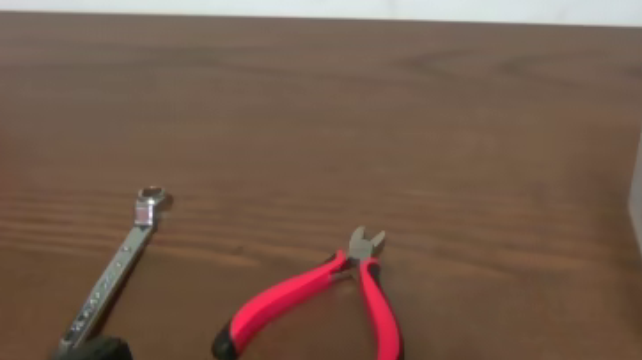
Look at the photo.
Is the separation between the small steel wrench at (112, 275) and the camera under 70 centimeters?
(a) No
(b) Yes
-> b
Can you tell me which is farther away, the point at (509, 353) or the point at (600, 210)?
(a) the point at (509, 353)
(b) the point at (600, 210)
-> b
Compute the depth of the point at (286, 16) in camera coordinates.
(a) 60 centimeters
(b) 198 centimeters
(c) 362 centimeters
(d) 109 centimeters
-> a
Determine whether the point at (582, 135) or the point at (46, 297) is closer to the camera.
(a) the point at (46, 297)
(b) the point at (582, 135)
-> a
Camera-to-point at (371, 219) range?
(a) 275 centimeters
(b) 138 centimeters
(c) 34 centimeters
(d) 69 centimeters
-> c
